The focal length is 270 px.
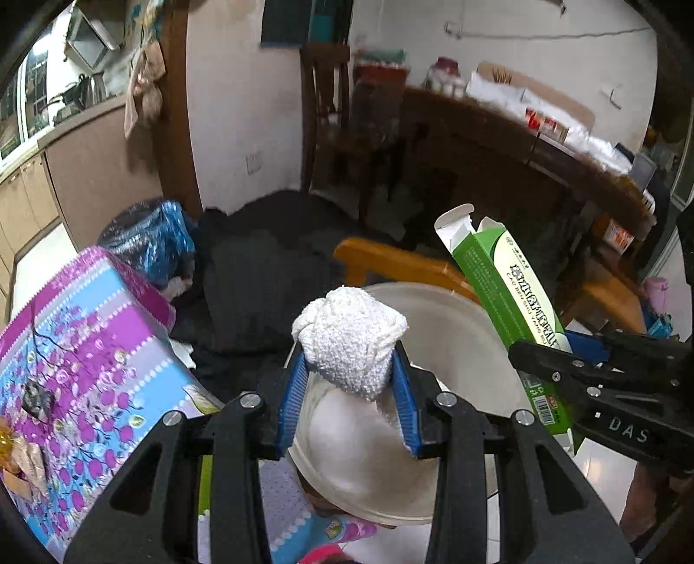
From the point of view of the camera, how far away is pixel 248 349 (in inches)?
29.04

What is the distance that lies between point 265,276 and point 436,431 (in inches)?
31.02

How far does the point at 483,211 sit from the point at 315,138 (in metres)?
0.943

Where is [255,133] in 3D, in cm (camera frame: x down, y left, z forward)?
(-69.4, 42.7, 100.9)

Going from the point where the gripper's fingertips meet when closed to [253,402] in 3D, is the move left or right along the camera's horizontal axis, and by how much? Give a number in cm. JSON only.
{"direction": "left", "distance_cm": 2.9}

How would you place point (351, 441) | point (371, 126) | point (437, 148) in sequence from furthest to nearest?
point (371, 126), point (437, 148), point (351, 441)

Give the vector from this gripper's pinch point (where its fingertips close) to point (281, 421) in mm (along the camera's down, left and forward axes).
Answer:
(5, 20, -61)

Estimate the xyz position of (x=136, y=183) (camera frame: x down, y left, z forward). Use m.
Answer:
(-0.462, 0.957, 0.842)

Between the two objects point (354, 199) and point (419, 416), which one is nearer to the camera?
point (419, 416)

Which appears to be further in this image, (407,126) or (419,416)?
(407,126)

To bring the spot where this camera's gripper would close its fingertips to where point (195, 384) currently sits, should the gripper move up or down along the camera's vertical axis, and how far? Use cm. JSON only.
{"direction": "down", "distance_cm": 6.2}

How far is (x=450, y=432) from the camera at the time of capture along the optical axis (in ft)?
0.201

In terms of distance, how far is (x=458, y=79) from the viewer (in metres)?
0.874

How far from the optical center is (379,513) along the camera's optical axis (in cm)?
14.3

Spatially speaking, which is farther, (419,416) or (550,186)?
(550,186)

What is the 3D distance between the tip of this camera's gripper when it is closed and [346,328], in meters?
0.033

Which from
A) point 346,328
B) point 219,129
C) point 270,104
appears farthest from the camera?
point 270,104

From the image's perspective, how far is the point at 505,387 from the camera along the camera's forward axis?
249 millimetres

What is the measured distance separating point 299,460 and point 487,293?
18.2 cm

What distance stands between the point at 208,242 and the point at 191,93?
0.576 m

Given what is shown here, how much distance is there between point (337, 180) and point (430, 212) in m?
0.754

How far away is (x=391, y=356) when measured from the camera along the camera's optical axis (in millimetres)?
103

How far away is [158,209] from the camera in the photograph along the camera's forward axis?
70.6cm

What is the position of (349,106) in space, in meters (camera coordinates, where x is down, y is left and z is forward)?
(-1.080, -0.001, 1.338)

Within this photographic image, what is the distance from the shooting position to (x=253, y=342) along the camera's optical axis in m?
0.740

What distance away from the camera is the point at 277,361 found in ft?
2.473

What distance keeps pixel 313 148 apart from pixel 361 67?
0.624 meters
